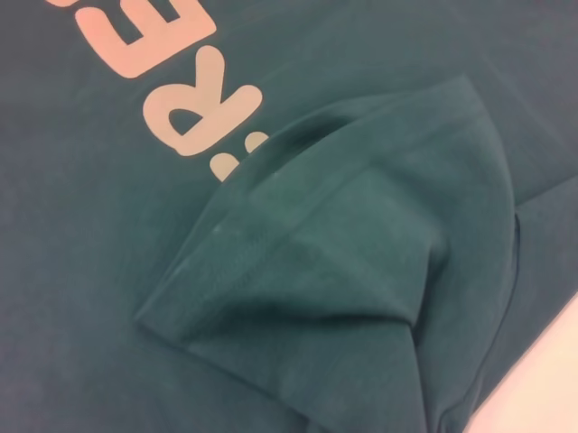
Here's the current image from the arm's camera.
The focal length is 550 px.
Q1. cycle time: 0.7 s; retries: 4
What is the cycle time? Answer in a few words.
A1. 0.7 seconds

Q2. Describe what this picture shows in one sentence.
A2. A dark teal piece of fabric with pale printed letters lies partly folded over on a light surface.

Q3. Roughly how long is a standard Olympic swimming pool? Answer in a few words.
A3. 50 metres

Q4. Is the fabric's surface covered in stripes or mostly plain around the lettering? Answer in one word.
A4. Plain

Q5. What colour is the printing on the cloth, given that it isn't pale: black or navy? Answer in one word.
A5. Cream

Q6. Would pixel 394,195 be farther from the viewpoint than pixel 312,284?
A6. Yes

